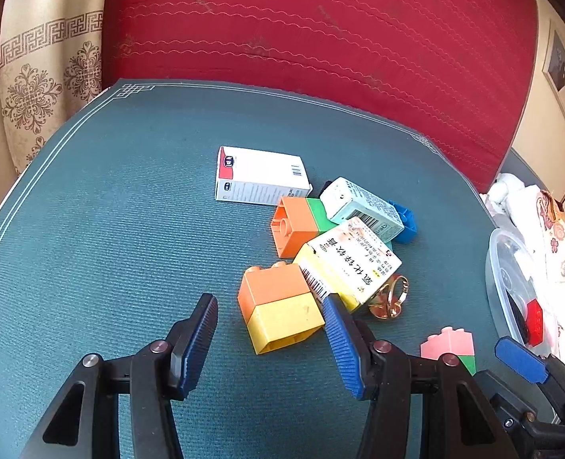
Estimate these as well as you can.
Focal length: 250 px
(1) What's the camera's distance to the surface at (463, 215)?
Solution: 311 millimeters
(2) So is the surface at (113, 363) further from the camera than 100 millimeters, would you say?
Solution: nope
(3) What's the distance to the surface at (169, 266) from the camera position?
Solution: 142 millimeters
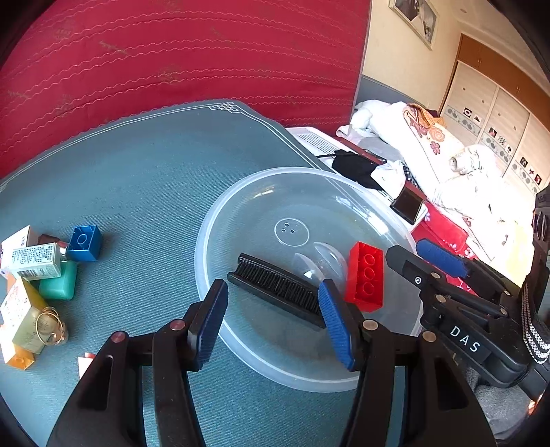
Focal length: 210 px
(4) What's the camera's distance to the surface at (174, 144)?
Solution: 304 millimeters
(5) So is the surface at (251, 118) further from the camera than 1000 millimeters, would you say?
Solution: nope
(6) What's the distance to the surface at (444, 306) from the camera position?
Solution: 77 millimeters
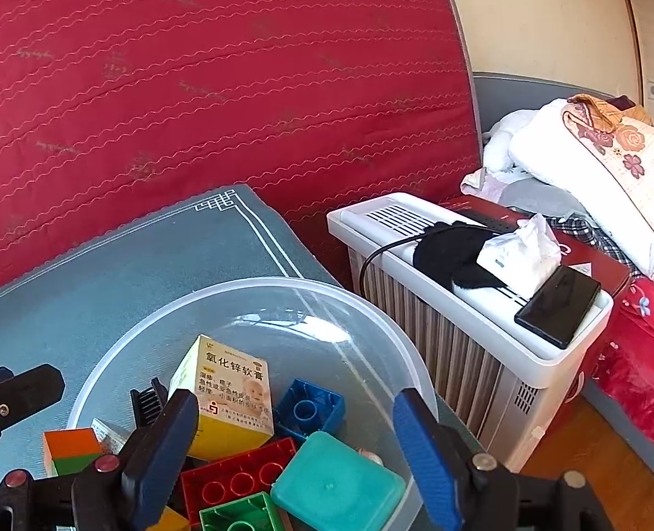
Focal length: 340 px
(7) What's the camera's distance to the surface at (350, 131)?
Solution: 763 millimeters
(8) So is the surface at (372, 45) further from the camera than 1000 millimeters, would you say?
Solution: nope
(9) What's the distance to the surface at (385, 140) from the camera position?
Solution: 811 millimeters
